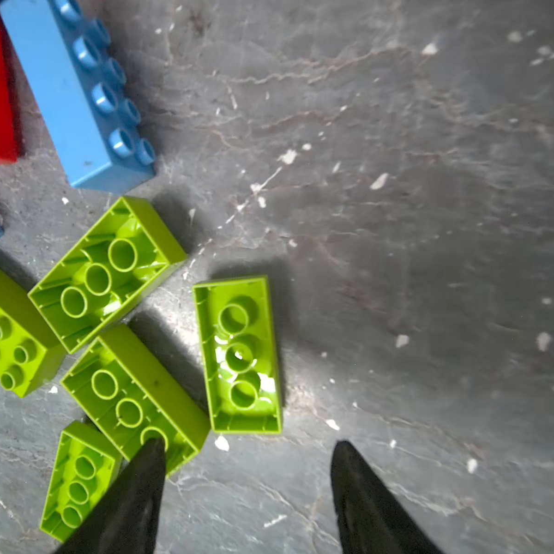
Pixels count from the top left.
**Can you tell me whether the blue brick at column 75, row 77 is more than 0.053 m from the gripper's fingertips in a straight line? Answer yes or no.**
Yes.

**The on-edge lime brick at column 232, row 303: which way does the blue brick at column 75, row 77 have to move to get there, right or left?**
Right.

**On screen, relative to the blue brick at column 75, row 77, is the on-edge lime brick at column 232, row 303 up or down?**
Down.

